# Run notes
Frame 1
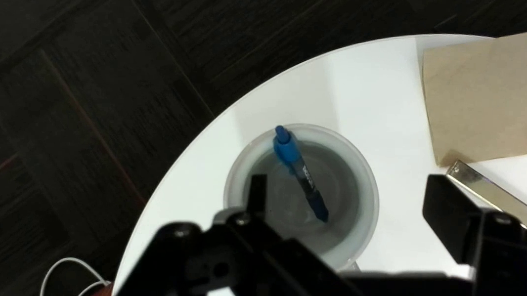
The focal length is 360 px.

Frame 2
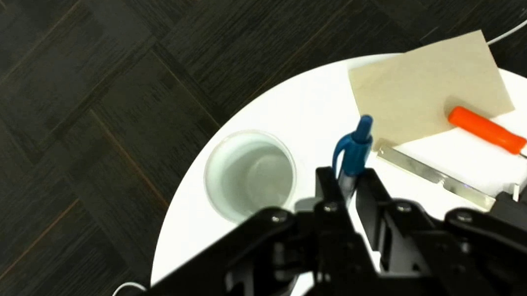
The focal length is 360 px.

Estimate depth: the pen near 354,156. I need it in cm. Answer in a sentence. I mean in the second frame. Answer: The pen near 354,156 sits about 15.9 centimetres away.
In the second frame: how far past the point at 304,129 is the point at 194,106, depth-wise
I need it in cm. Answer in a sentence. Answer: It's 79.3 centimetres deeper.
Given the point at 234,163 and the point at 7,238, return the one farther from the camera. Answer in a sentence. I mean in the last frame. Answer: It's the point at 7,238.
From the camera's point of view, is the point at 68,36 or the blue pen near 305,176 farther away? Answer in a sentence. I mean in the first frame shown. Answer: That would be the point at 68,36.
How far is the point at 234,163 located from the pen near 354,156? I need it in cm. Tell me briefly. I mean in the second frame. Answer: Roughly 24.3 centimetres in a straight line.
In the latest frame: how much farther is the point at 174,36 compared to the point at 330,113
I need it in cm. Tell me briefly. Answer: by 85.1 centimetres
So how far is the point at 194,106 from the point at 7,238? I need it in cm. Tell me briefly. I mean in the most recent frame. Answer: Just about 82.9 centimetres.
